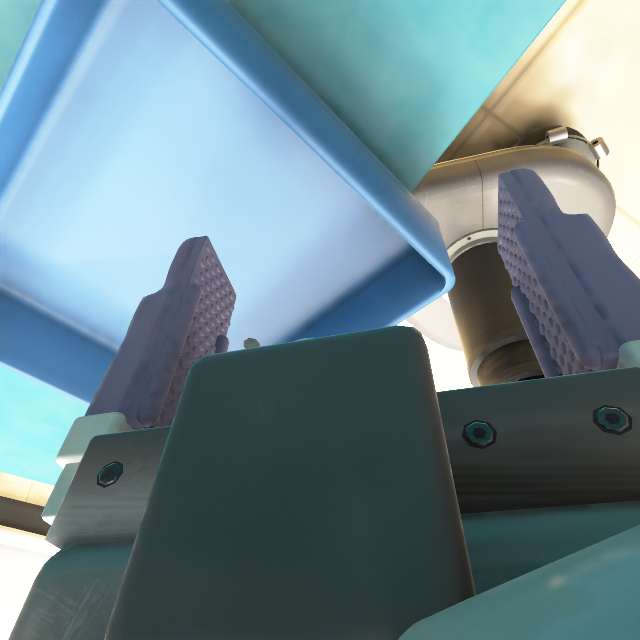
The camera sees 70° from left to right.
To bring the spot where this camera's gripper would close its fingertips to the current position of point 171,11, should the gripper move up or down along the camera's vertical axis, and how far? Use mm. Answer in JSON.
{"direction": "up", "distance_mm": 77}

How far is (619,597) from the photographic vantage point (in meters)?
0.02

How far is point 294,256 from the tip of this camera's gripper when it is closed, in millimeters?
128

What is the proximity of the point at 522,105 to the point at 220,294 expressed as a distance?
1019 millimetres

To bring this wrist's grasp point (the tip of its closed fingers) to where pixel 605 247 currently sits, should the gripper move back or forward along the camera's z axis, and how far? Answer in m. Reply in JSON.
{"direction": "back", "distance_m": 0.053}

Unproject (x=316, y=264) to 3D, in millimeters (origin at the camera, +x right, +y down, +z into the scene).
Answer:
(-2, -35, 284)

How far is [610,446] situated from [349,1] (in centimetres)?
20.6

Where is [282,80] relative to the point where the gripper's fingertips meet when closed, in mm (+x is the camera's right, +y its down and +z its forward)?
(-27, -73, 34)

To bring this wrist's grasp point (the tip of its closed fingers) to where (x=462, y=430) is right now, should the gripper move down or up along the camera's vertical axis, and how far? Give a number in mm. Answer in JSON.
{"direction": "down", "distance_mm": 43}

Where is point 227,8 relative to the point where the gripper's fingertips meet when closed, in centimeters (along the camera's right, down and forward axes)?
(-4.9, -10.1, 3.2)

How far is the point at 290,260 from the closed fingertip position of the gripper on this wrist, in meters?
0.13

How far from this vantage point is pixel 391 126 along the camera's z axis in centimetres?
23.0

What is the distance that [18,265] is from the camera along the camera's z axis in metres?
0.29

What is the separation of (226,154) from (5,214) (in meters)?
0.14

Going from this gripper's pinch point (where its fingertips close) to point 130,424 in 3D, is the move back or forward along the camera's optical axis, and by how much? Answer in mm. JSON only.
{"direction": "back", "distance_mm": 53}

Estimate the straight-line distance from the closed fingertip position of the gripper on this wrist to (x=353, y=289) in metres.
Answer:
0.14

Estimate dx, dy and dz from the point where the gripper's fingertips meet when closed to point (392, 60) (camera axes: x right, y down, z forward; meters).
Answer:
(0.022, -0.093, 0.055)

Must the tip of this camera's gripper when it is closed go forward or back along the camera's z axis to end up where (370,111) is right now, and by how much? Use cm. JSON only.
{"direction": "forward", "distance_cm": 7.0}

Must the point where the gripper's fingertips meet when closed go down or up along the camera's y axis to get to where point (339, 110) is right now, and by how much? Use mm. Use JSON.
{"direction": "up", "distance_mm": 77}

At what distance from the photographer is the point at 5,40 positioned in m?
0.21
